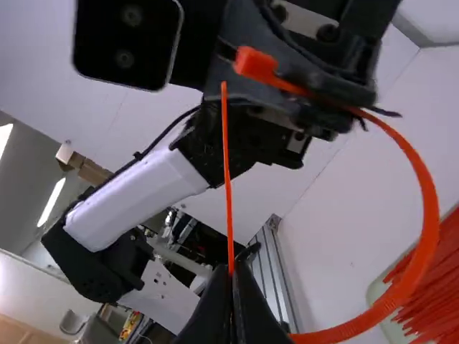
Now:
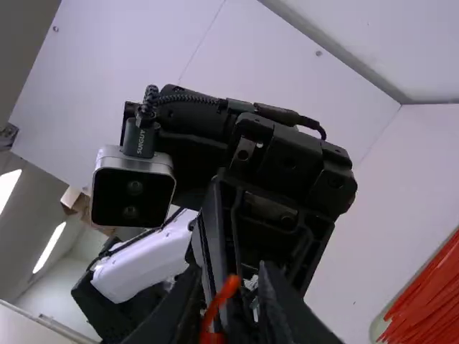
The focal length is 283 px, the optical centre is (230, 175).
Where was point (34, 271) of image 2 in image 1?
[38, 225]
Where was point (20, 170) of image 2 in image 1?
[11, 125]
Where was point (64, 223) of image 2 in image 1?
[64, 179]
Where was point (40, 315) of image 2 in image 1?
[48, 266]
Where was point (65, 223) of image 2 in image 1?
[65, 179]
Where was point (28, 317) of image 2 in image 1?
[36, 267]
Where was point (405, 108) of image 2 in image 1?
[424, 52]
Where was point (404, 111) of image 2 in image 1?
[422, 56]
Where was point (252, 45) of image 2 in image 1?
out of view
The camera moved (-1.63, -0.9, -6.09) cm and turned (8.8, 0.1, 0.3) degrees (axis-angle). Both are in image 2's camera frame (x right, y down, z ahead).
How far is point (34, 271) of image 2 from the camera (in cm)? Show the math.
Same point in image 1: (38, 225)
Lens distortion: small
Corrected for the turn = (38, 225) rotated by (-8.8, -0.1, -0.3) degrees = (30, 273)
Shift in x = 30 − 34 = -4 px, too small to triangulate
Estimated depth ≈ 411.8 cm
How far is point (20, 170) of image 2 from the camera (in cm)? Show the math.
Same point in image 1: (11, 125)
Lens distortion: small
Corrected for the turn = (11, 125) rotated by (-8.8, -0.1, -0.3) degrees = (13, 170)
Shift in x = 13 − 20 = -7 px, too small to triangulate
Estimated depth ≈ 289.0 cm
